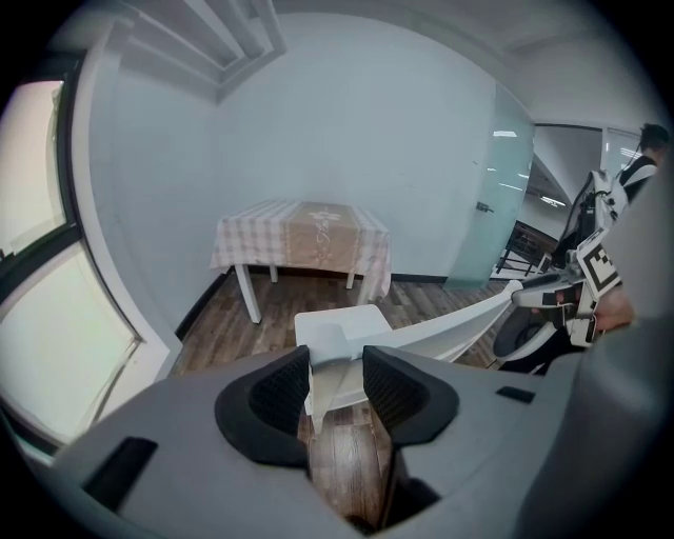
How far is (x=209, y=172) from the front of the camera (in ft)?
3.055

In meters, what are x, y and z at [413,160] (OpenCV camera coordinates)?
(0.633, -0.899, 1.108)

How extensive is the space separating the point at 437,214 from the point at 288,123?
1516 mm

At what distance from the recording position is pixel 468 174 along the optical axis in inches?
45.41

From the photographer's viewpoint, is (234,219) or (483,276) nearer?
(234,219)

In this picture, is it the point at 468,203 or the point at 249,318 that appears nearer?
the point at 249,318

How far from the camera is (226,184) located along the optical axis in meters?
1.091

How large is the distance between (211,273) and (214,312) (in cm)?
33.9

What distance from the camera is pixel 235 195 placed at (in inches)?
45.06

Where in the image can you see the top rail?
(453, 323)

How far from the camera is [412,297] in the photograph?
1.511m

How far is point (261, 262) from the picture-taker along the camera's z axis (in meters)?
0.760

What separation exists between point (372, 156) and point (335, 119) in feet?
1.313

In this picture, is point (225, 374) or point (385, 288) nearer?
point (225, 374)

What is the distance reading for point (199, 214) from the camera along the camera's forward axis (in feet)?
3.065

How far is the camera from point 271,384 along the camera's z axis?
0.222 ft

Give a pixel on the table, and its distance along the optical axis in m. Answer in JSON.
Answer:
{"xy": [304, 235], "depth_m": 0.691}

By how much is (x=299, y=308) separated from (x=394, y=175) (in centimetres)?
134.2

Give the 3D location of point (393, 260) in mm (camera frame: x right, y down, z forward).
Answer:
(573, -78, 1581)
